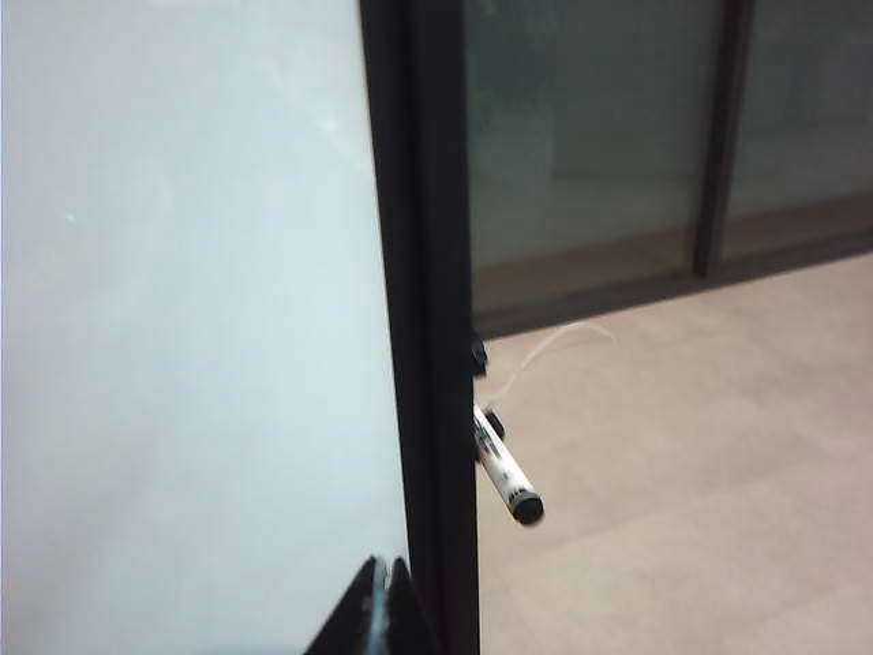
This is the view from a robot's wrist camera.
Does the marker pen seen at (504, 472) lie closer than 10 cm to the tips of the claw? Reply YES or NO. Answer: NO
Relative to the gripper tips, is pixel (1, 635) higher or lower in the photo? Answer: lower
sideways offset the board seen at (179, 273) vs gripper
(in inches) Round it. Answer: 4 in to the left
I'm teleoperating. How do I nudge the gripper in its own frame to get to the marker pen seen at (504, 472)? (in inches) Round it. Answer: 1 in to the right, then 5 in down, then 6 in forward
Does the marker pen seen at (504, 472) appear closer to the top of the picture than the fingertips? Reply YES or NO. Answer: YES
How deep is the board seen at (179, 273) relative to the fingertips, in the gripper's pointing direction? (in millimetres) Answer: approx. 157 mm
